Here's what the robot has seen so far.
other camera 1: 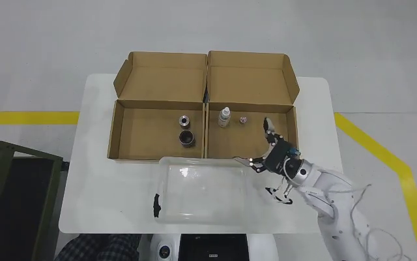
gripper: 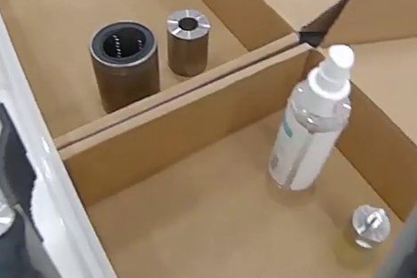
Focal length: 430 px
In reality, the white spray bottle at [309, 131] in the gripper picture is 4.0cm wide.
